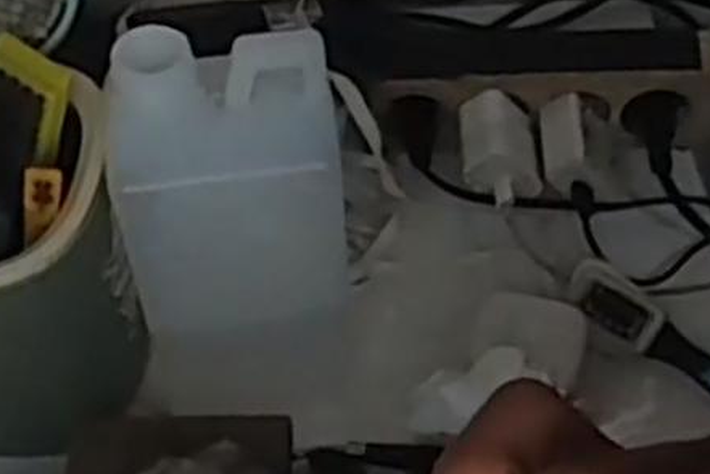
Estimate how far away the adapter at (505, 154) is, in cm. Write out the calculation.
Edges: (485, 89), (506, 205)
Actual size ≈ 6.2 cm
Size in the image = √((506 − 485)² + (205 − 89)²) = 118 px
Focal length ≈ 1230 px
Distance from the camera = focal length × actual size ÷ size in the image = 1230 × 6.2 ÷ 118 = 64.6 cm
